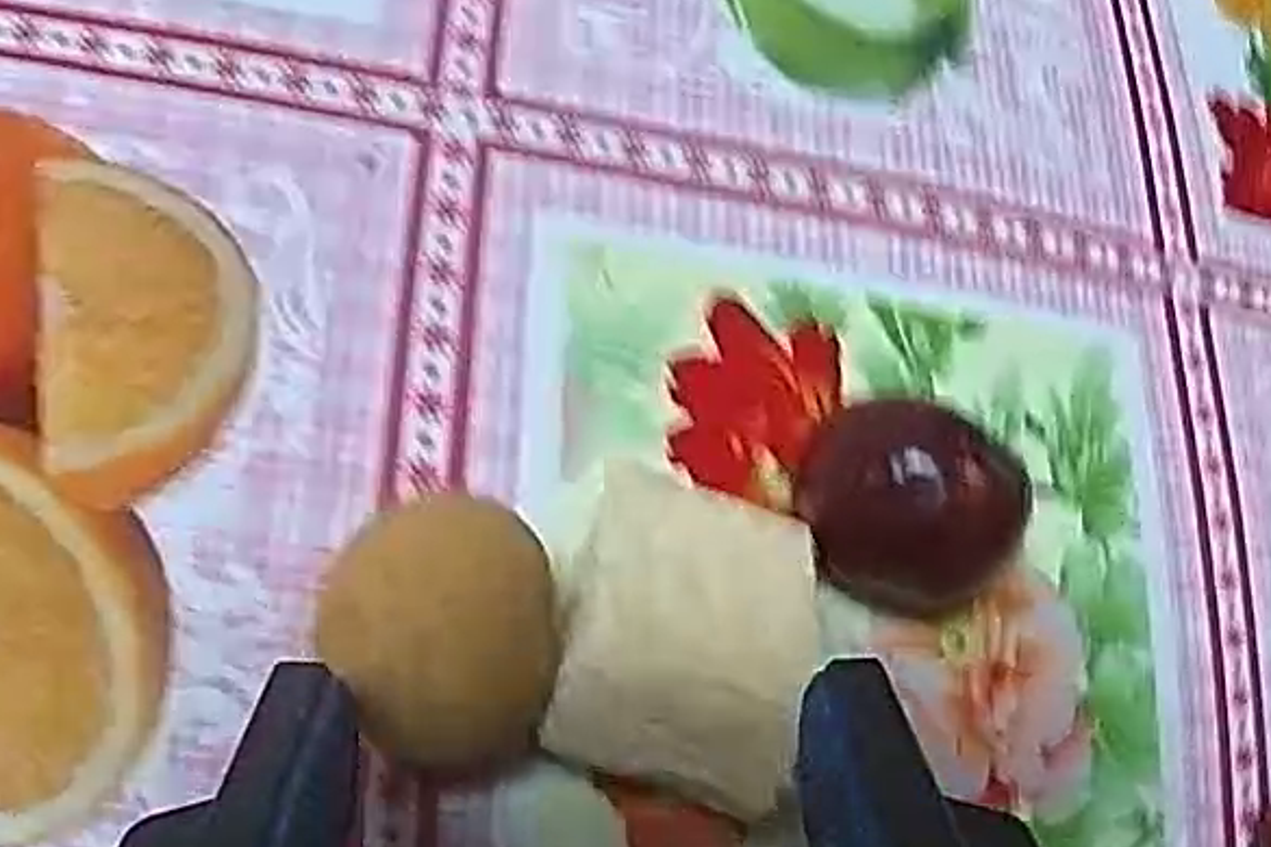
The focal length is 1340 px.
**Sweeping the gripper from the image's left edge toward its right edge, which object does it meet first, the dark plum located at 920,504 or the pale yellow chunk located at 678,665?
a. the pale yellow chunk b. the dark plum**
a. the pale yellow chunk

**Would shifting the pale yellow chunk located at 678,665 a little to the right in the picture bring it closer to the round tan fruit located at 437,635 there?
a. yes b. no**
b. no

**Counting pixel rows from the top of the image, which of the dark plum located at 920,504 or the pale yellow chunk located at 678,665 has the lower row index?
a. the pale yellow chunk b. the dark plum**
b. the dark plum

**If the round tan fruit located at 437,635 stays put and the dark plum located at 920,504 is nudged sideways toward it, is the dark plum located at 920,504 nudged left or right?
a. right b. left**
b. left

